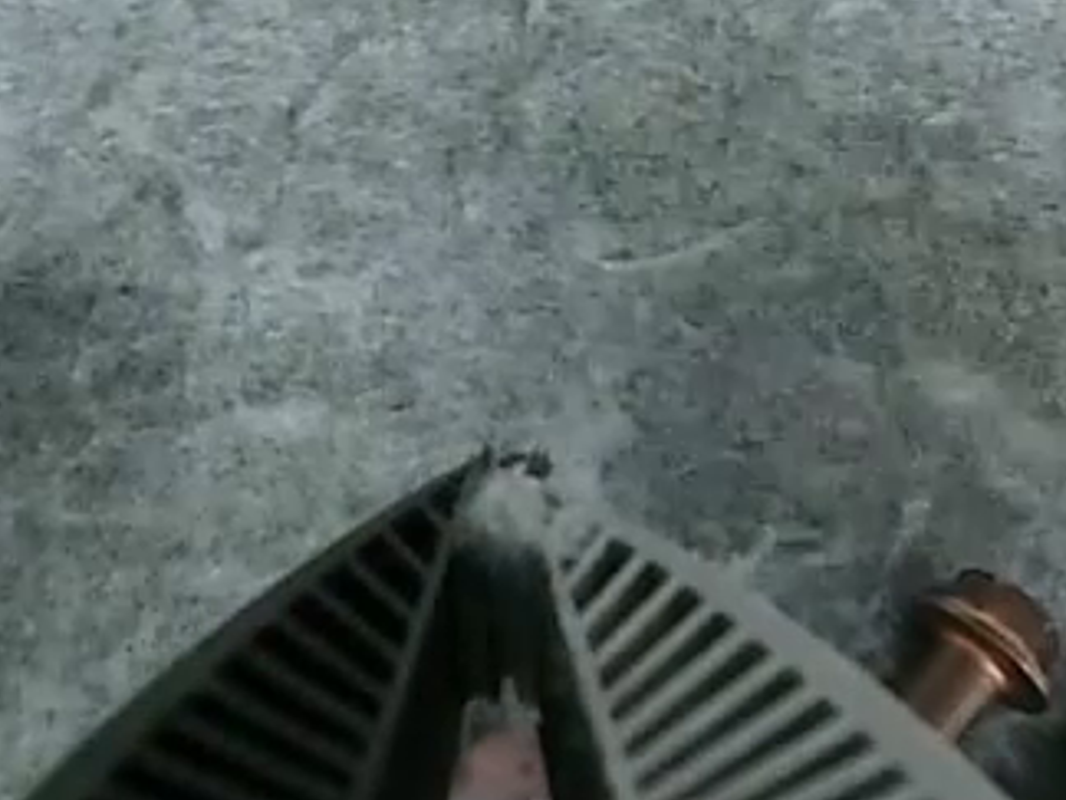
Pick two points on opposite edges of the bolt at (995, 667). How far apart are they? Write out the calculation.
Physical span ~ 1.8 cm
Opposite edges: (912, 629), (1049, 693)
Span in pixels = sqrt((1049 - 912)**2 + (693 - 629)**2) = 151 px
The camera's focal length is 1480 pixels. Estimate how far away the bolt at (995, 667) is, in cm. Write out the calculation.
Depth = focal length * physical span / span in pixels = 1480 * 1.8 / 151 = 17.6 cm
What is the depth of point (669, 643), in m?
0.10
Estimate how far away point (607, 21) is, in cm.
21.5
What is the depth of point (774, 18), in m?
0.22
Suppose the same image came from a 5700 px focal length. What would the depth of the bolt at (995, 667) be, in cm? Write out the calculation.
Depth = focal length * physical span / span in pixels = 5700 * 1.8 / 151 = 67.9 cm
